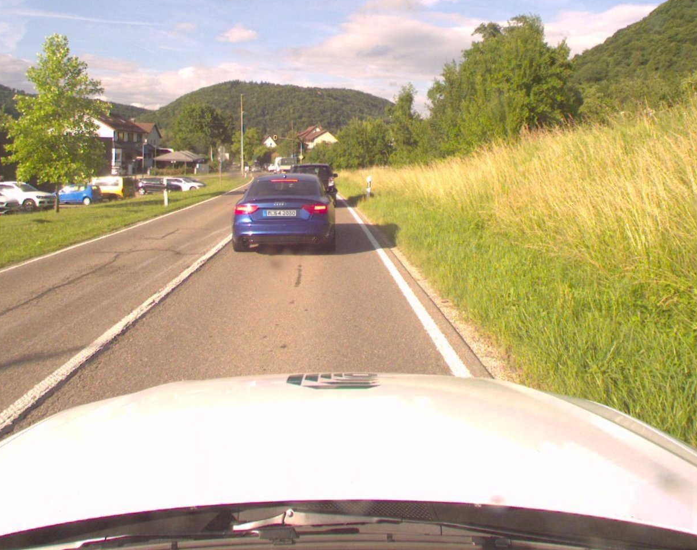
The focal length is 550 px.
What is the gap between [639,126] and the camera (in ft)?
44.9

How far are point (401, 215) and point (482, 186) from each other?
2.10m

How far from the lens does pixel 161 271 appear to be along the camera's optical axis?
319 inches

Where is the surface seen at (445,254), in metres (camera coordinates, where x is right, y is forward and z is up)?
(1.42, 8.41, 0.33)

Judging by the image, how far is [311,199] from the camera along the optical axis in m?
8.97

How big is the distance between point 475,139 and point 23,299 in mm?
18763

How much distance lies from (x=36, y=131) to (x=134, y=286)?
65.8 ft

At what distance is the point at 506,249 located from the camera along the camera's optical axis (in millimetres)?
8362

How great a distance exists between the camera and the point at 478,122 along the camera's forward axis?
2268 centimetres

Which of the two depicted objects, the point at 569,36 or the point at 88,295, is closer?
the point at 88,295

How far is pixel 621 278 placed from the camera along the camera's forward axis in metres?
6.12

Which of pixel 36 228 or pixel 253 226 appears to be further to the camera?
pixel 36 228

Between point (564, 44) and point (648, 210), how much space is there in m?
29.8

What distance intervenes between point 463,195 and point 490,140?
1004cm

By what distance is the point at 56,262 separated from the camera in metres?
8.99

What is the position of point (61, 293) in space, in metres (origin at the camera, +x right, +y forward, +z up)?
(-3.45, 6.68, -0.21)

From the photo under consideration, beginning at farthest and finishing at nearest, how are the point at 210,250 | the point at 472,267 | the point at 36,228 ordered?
the point at 36,228
the point at 210,250
the point at 472,267

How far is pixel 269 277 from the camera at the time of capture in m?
7.61

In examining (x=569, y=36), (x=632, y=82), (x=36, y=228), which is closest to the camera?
(x=36, y=228)

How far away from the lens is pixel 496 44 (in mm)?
33393

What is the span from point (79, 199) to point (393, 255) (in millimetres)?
35090

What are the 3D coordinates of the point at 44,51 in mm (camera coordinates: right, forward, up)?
(-13488, 22613, 9632)
